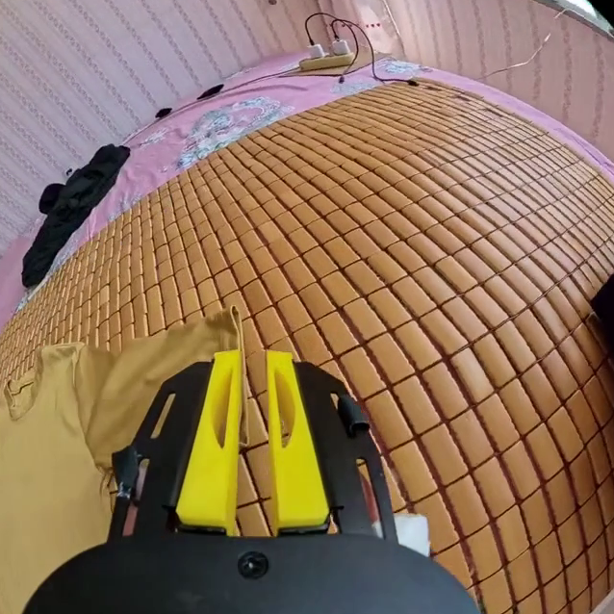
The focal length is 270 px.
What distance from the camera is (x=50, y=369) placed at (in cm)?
28.2

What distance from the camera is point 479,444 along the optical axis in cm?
14.9

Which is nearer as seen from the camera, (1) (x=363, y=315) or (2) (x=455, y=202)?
(1) (x=363, y=315)

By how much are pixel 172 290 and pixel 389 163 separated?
0.31 meters

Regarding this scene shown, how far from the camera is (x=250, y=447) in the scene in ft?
0.59

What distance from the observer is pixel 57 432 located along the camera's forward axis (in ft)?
0.74

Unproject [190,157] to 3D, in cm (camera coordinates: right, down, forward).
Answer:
(-24.2, -34.5, 52.8)

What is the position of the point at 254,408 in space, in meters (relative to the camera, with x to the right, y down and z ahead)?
(-0.039, 0.078, 0.196)

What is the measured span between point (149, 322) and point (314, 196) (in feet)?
0.80

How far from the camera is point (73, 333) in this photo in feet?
1.03

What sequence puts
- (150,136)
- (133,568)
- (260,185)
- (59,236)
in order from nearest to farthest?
1. (133,568)
2. (260,185)
3. (59,236)
4. (150,136)

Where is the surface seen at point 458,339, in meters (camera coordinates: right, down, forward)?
(0.115, 0.020, 0.191)

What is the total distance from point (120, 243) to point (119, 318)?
19.0 cm

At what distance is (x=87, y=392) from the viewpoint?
9.67 inches

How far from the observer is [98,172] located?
0.67 meters

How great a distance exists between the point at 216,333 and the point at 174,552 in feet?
0.73

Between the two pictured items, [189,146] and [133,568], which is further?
[189,146]

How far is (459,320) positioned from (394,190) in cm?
17.1

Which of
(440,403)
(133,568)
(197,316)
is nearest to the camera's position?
(133,568)

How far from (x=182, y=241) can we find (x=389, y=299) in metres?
0.28

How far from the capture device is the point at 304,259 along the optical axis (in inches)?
10.63

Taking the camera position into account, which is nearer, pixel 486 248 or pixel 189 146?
pixel 486 248

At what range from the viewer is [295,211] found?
12.33 inches
